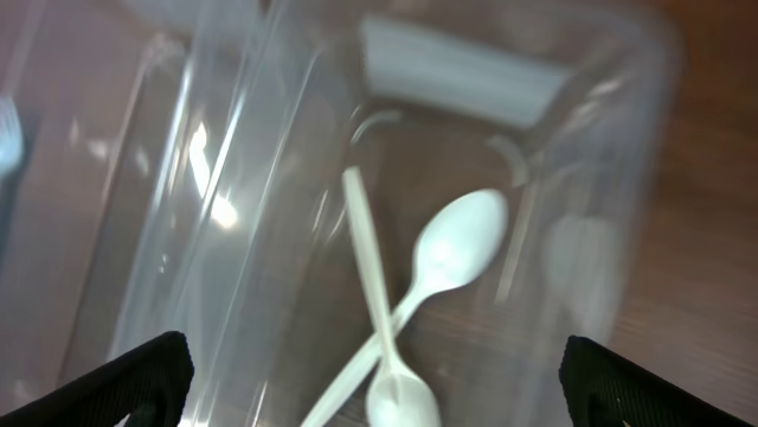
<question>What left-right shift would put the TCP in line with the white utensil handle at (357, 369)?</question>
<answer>Left 1.1 cm</answer>
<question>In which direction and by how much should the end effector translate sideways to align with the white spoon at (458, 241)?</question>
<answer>Right 4.3 cm</answer>
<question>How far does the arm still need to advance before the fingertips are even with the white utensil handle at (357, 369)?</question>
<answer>8.3 cm</answer>
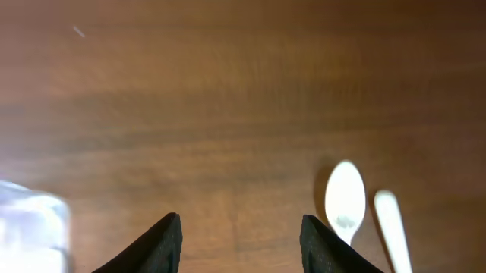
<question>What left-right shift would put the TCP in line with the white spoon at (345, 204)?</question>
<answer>Right 9.3 cm</answer>
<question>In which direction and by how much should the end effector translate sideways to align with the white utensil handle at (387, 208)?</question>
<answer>Right 13.7 cm</answer>
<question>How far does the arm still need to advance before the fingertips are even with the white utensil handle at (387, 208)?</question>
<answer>11.0 cm</answer>
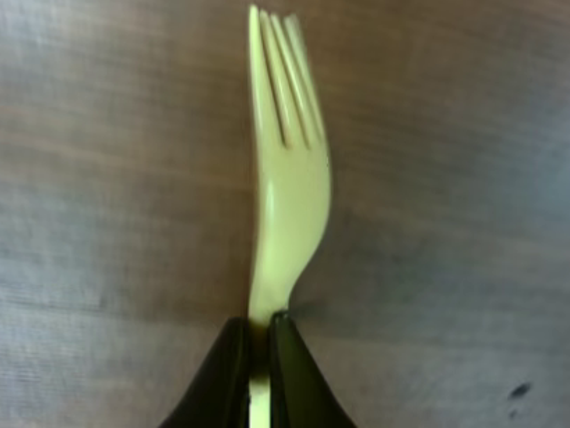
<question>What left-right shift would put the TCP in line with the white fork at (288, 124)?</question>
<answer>Right 0.6 cm</answer>
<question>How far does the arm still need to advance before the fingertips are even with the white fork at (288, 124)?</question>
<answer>1.8 cm</answer>
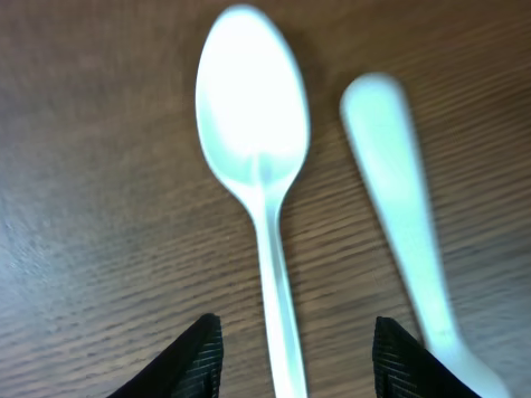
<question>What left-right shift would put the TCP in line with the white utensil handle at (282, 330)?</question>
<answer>Left 0.6 cm</answer>
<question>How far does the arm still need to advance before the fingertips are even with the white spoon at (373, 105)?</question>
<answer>6.0 cm</answer>
